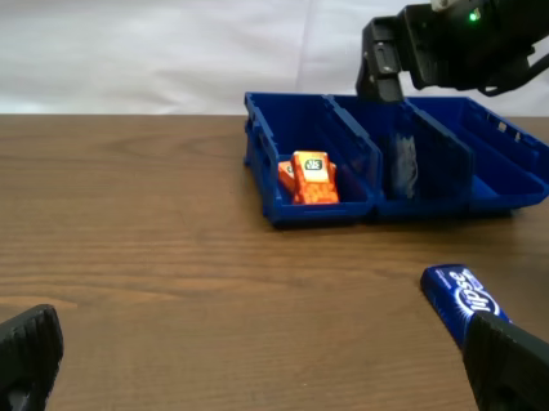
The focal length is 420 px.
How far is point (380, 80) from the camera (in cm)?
33.4
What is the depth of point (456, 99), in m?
0.534
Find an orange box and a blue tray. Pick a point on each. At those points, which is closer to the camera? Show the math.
Orange box: at (316, 190), depth ≈ 40.2 cm
Blue tray: at (485, 164), depth ≈ 50.0 cm
Comparison: 40.2 < 50.0
Closer: orange box
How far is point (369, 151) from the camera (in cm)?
39.2
